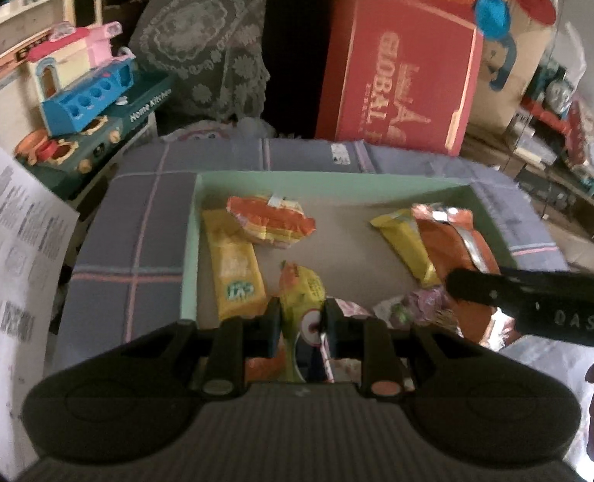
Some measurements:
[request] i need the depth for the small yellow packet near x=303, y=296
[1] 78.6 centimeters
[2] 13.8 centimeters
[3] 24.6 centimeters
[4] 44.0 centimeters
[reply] [2]
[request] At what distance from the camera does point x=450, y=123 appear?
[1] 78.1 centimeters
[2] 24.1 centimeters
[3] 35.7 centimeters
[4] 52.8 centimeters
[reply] [4]
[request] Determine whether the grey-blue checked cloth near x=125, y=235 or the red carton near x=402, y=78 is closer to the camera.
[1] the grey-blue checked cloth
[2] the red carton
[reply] [1]
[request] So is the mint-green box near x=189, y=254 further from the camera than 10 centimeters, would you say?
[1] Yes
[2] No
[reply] [1]
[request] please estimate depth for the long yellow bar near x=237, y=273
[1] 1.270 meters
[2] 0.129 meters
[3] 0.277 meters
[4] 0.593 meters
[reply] [3]
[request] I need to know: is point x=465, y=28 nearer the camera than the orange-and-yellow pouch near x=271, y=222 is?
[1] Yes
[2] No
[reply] [2]
